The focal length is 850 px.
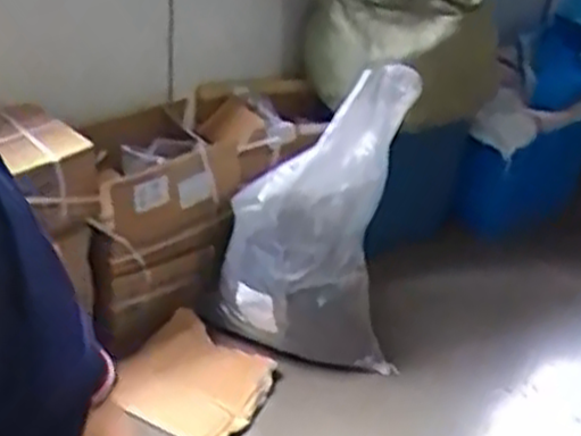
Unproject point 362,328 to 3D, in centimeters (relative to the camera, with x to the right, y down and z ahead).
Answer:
(16.4, 25.4, 192.8)

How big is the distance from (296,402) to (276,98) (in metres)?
0.90

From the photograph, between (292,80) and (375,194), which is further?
(292,80)

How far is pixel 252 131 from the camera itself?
6.647 feet

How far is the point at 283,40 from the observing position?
227.6 centimetres

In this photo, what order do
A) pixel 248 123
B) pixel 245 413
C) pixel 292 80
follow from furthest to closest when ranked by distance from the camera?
pixel 292 80 > pixel 248 123 > pixel 245 413

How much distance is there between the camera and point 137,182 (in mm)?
1834

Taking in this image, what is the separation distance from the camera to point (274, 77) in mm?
2351

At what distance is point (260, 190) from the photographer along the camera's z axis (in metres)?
1.81

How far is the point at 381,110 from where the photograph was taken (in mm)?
1706

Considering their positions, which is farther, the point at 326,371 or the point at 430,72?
the point at 430,72

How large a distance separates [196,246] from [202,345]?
0.843ft

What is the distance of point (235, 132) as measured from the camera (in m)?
2.08

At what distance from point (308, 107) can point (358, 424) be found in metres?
0.88

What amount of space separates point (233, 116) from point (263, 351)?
0.59 meters

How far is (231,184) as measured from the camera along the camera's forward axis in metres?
2.06

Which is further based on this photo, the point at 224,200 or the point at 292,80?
the point at 292,80

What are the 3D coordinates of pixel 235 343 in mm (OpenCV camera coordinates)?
(-122, 281, 1894)

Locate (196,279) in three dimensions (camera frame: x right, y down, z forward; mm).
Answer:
(-223, 147, 2013)

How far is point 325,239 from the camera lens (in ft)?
5.84

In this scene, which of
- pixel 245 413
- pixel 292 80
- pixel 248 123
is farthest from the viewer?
pixel 292 80

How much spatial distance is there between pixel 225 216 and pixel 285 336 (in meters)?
0.34

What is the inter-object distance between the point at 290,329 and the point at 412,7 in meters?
0.79
